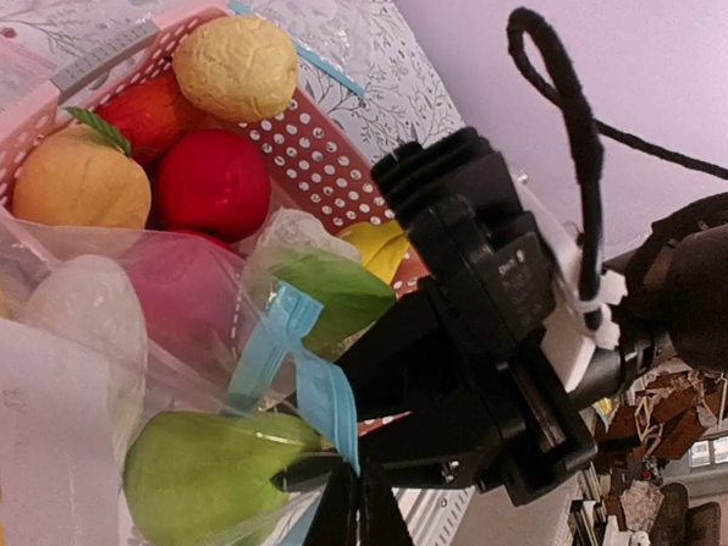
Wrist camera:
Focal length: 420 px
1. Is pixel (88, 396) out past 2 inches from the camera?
yes
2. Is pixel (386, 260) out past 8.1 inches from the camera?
yes
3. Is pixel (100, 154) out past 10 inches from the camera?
no
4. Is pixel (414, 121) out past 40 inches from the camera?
no
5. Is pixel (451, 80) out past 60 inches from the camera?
no
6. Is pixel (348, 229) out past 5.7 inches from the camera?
yes
